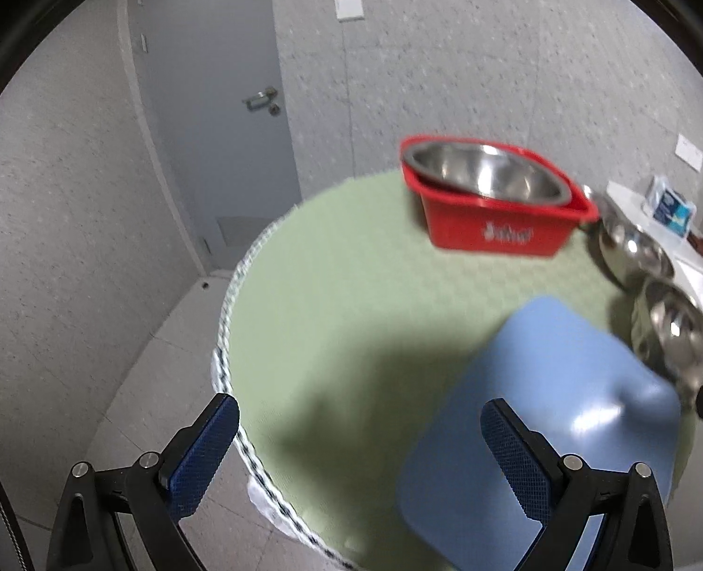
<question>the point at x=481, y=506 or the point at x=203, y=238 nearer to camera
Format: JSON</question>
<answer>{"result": "point at x=481, y=506"}</answer>
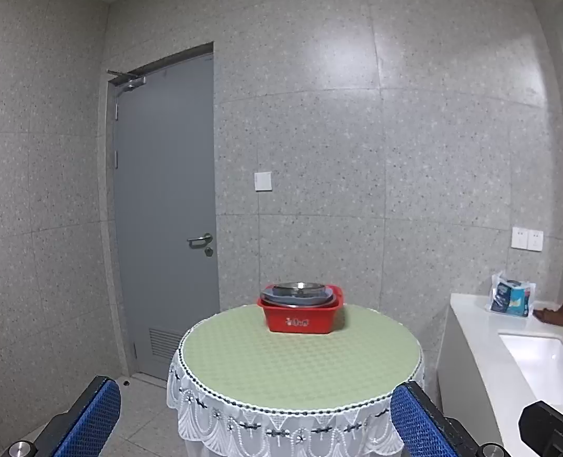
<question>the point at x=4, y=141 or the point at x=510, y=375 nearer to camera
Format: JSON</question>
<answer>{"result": "point at x=510, y=375"}</answer>
